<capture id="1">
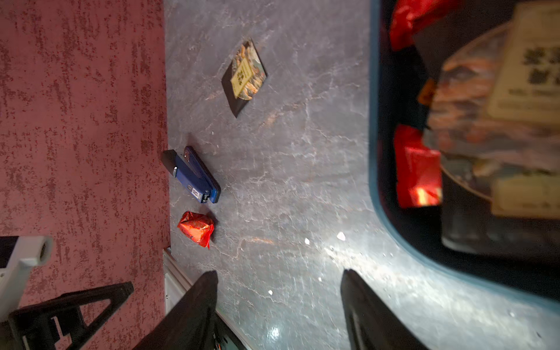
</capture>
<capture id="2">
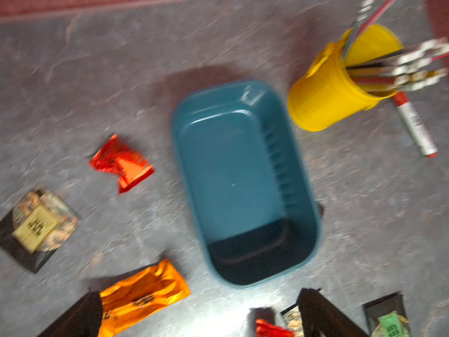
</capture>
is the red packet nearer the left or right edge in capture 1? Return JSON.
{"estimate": "right"}
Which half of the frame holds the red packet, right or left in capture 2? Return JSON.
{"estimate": "left"}
